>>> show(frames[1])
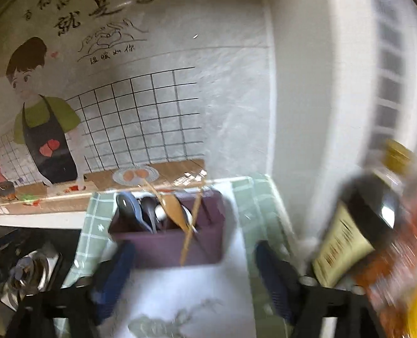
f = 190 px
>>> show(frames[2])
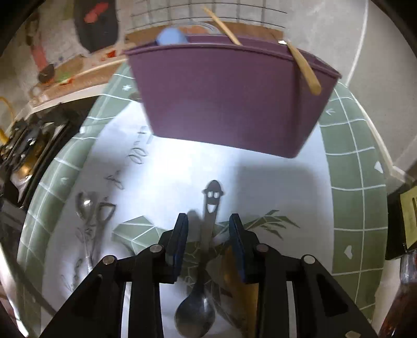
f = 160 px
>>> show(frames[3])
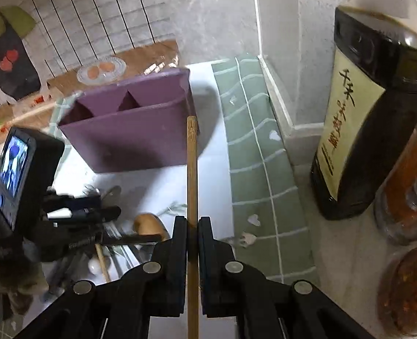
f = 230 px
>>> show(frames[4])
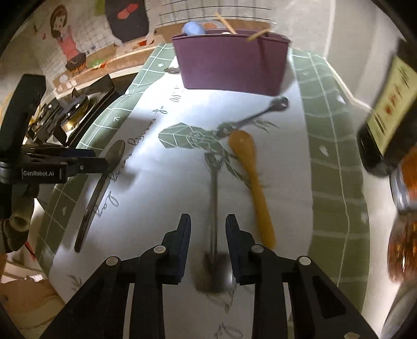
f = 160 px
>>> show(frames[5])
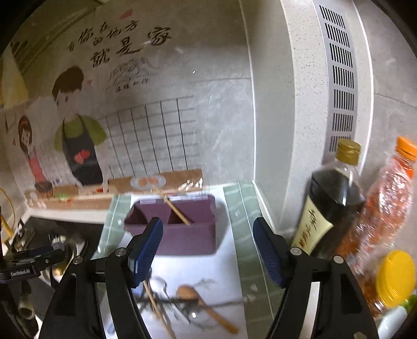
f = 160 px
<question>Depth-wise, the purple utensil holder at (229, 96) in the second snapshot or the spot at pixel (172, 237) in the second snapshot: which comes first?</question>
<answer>spot at pixel (172, 237) in the second snapshot</answer>
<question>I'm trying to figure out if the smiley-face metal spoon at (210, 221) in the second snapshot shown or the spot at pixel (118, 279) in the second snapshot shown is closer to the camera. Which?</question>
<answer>spot at pixel (118, 279) in the second snapshot shown</answer>
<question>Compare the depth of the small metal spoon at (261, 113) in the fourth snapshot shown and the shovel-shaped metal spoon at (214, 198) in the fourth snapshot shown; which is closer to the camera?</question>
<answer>shovel-shaped metal spoon</answer>
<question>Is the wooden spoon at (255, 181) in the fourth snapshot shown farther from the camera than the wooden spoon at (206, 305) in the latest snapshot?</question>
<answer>no</answer>
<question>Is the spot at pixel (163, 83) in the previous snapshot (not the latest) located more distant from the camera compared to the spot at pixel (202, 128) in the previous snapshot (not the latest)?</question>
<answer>yes</answer>
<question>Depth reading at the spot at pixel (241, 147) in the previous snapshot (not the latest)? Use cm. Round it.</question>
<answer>18</answer>
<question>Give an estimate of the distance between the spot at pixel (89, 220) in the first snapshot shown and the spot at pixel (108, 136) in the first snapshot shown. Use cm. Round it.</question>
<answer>20</answer>
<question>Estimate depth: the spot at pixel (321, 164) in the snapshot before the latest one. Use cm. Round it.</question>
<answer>16</answer>
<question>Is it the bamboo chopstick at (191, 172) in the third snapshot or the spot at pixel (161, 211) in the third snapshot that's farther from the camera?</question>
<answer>spot at pixel (161, 211) in the third snapshot</answer>
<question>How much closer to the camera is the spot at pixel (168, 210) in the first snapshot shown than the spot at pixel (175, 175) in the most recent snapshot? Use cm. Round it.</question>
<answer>13</answer>
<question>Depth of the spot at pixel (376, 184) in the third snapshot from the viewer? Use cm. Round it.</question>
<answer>17</answer>
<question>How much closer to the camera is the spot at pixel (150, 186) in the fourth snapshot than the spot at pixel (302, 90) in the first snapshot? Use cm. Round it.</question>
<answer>5</answer>
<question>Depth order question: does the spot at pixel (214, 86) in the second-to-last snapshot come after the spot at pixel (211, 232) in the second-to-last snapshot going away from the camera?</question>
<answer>yes</answer>
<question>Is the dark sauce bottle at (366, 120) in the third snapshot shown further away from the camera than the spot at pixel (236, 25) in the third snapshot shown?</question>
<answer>no</answer>
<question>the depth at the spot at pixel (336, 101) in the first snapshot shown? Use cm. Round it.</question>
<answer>16</answer>
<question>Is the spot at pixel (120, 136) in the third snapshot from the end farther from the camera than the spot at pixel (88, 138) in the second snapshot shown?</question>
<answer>yes</answer>
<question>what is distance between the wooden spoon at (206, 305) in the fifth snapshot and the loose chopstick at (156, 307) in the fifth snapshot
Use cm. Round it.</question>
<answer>10</answer>
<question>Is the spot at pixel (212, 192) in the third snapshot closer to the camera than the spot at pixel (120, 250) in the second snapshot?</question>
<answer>no</answer>
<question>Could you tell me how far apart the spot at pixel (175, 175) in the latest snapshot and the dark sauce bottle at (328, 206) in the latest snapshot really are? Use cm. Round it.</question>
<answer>38</answer>
